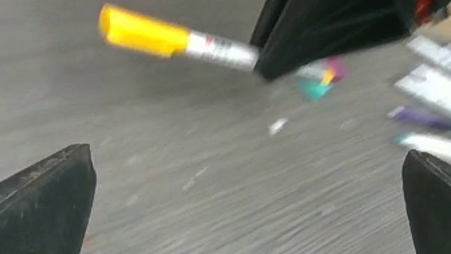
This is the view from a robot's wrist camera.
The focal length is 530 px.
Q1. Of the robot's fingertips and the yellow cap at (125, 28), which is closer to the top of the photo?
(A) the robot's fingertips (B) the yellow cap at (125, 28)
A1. B

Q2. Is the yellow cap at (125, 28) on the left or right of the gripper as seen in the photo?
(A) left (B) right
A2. A

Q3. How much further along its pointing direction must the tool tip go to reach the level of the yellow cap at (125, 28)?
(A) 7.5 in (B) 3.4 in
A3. B

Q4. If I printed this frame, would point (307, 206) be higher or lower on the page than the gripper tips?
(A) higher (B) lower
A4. B

